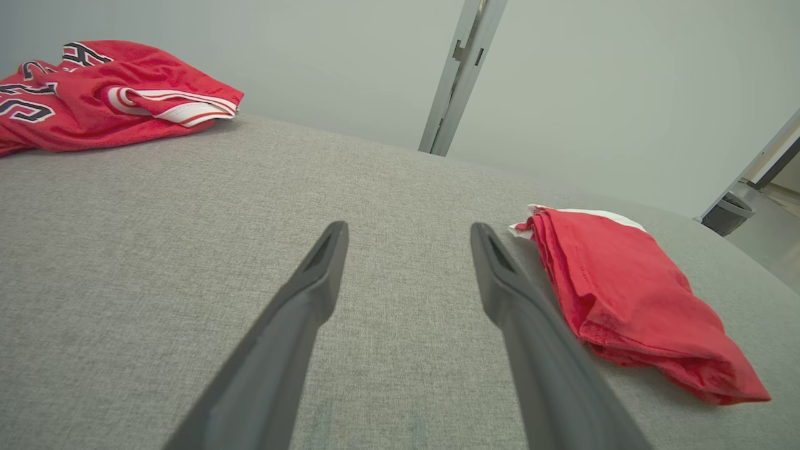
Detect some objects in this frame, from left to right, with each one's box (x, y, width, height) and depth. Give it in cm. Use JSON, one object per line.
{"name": "red sports jersey", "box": [0, 41, 243, 115], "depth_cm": 26.5}
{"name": "folded red cloth", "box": [516, 207, 255, 198], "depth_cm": 21.1}
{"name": "gray trash bin", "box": [702, 192, 52, 44], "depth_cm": 101.4}

